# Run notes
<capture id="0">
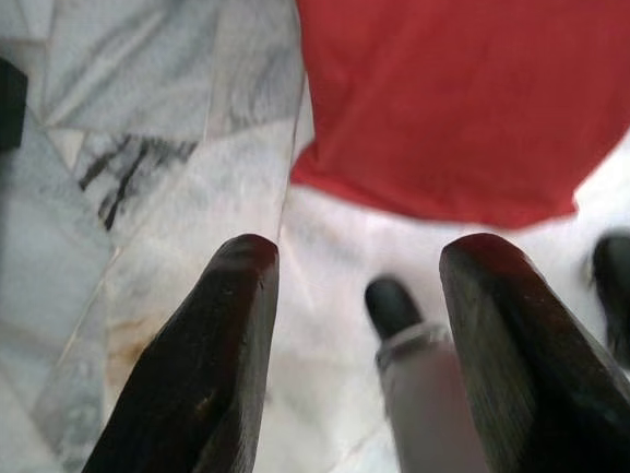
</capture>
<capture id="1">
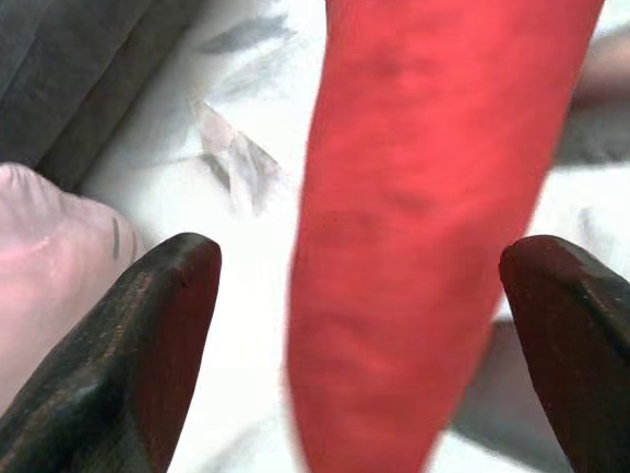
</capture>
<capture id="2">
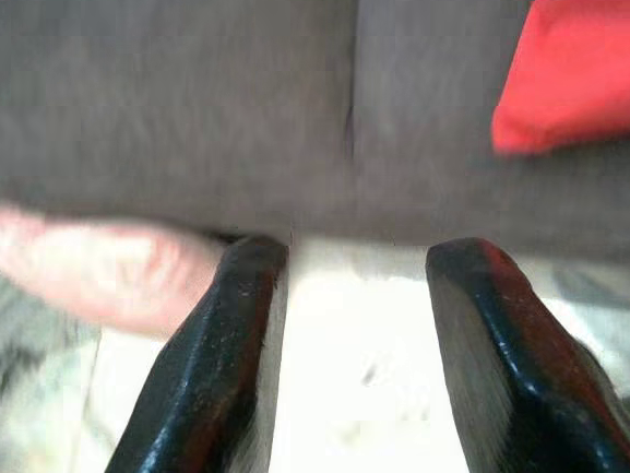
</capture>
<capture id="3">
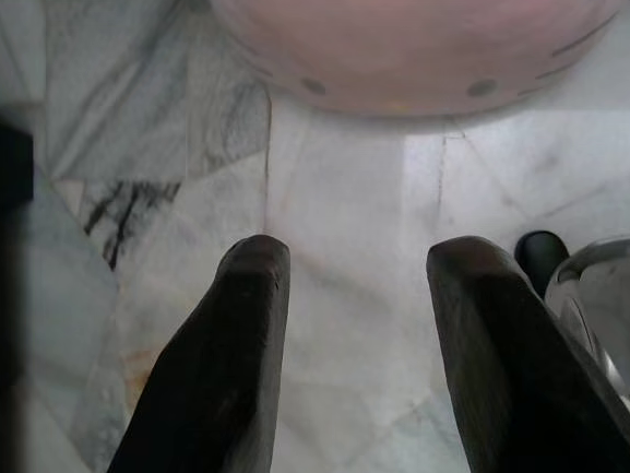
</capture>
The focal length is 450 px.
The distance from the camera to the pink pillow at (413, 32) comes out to 381 millimeters.
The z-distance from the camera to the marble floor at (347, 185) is 634 millimeters.
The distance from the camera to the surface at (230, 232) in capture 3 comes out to 692 millimeters.
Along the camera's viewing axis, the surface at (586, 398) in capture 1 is 71 millimeters out.
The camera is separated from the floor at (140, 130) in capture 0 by 683 millimeters.
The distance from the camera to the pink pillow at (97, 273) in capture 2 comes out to 553 millimeters.
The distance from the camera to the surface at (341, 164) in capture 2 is 325 millimeters.
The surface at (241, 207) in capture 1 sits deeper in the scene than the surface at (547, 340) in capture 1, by 788 millimeters.
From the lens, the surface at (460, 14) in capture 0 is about 323 millimeters away.
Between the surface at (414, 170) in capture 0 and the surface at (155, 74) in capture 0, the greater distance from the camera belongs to the surface at (155, 74) in capture 0.
